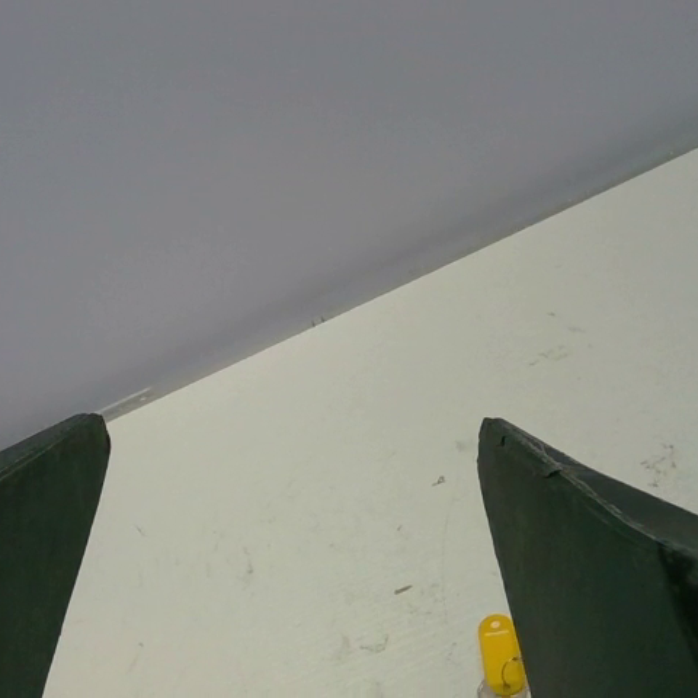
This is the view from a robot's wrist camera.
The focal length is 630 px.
Compared with the jaws, the yellow tag seen at column 498, row 633 is off to the right.
The axial distance from the jaws to the yellow tag seen at column 498, row 633 is three centimetres.
